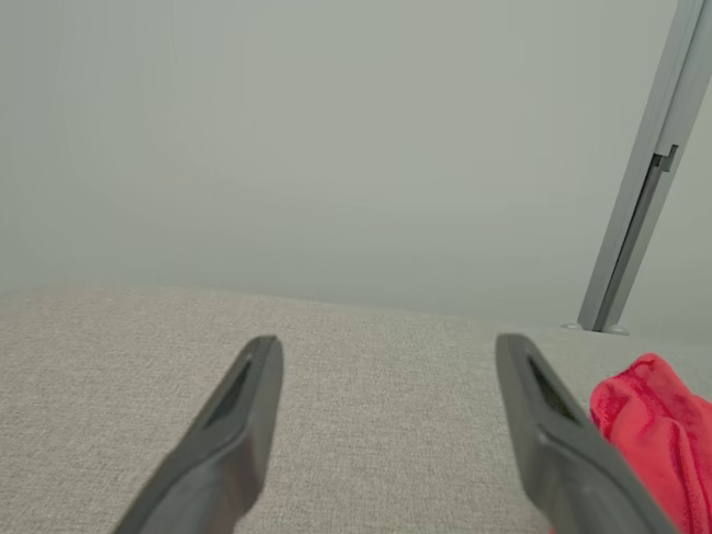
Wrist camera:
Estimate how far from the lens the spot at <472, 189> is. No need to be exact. 0.67 meters
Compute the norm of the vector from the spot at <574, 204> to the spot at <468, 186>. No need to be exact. 0.14 meters
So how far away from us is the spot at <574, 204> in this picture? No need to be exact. 0.67 meters
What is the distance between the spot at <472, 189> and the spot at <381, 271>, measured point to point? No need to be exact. 0.16 meters
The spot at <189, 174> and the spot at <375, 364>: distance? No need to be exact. 0.42 meters
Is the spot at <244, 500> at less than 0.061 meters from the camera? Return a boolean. False
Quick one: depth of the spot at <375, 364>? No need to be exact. 0.36 meters
